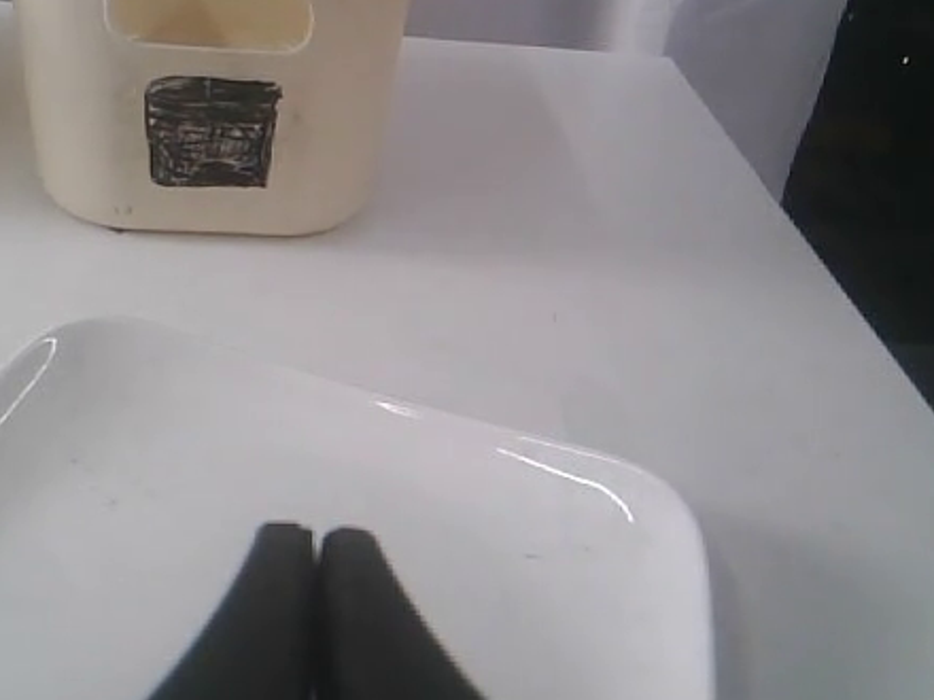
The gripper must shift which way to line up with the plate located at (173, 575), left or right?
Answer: Left
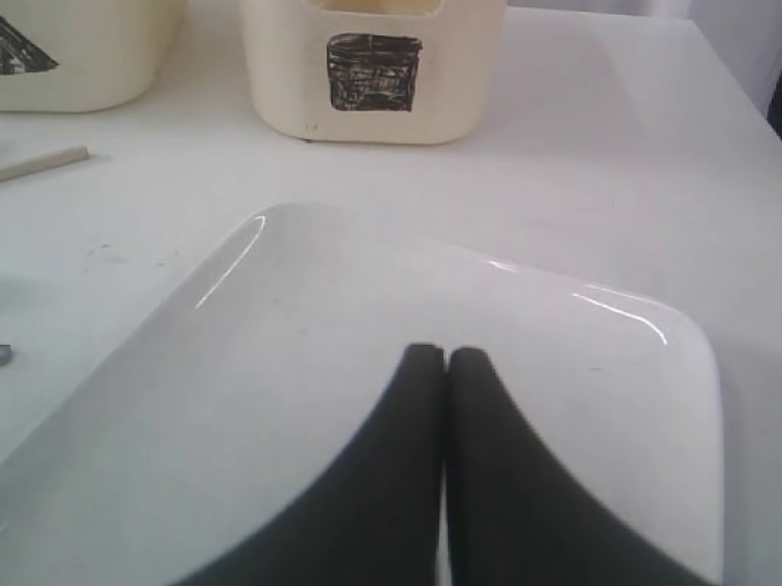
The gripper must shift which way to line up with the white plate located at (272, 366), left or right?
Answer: Left
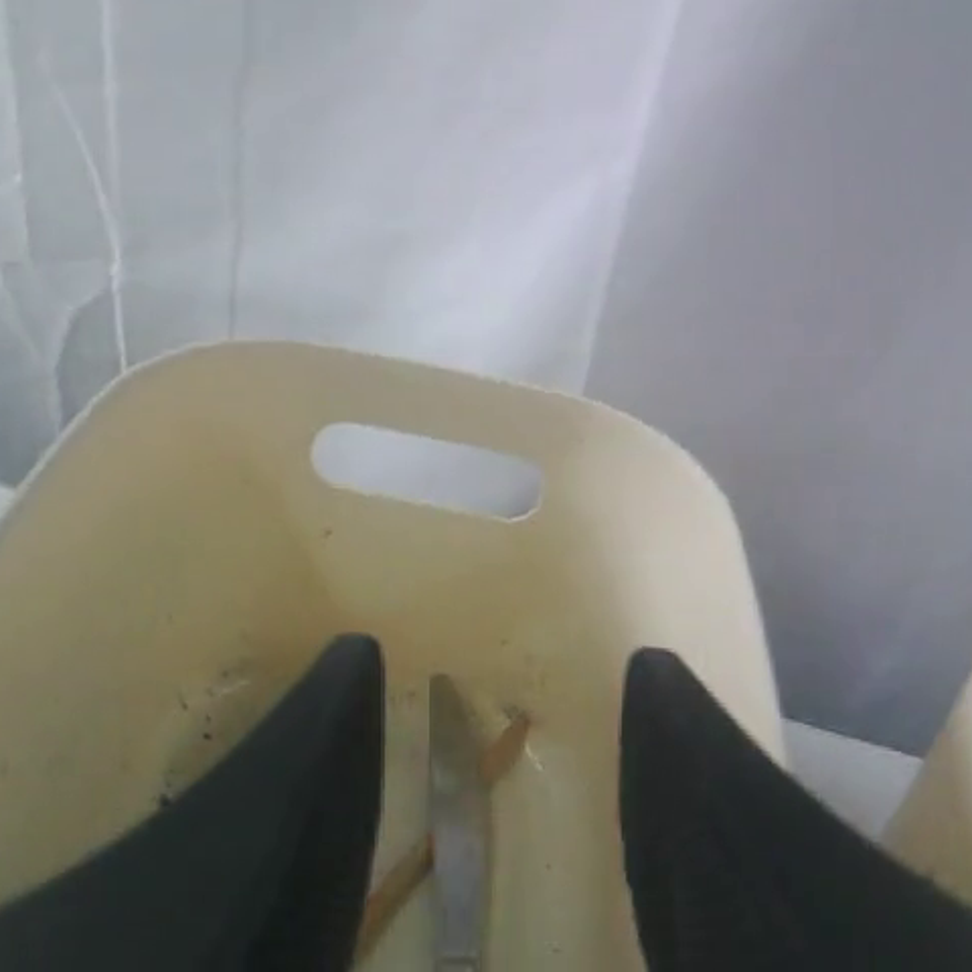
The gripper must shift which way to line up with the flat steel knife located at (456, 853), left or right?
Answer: Left
